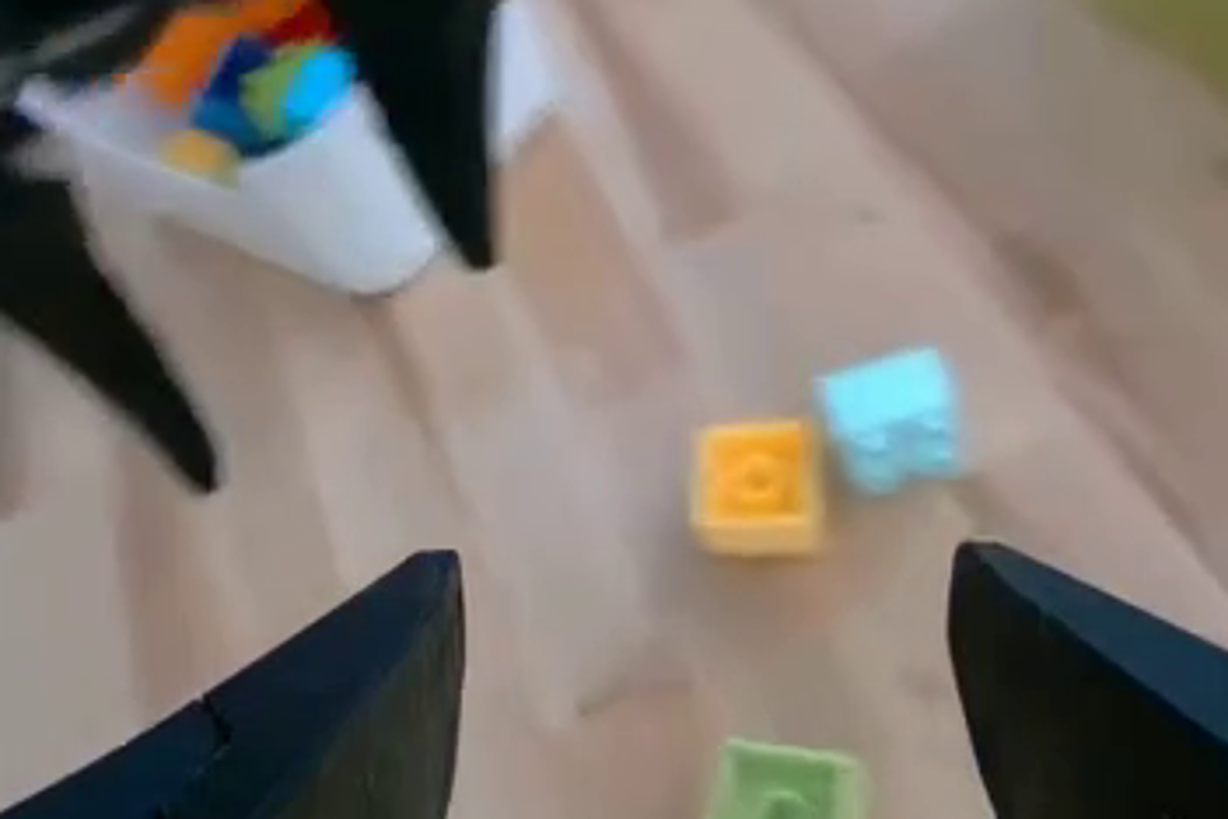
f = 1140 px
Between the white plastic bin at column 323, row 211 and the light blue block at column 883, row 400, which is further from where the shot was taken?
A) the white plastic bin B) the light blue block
A
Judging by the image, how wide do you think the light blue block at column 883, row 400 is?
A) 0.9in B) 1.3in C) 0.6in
B
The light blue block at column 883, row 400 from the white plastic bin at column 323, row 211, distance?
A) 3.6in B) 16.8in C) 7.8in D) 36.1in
C
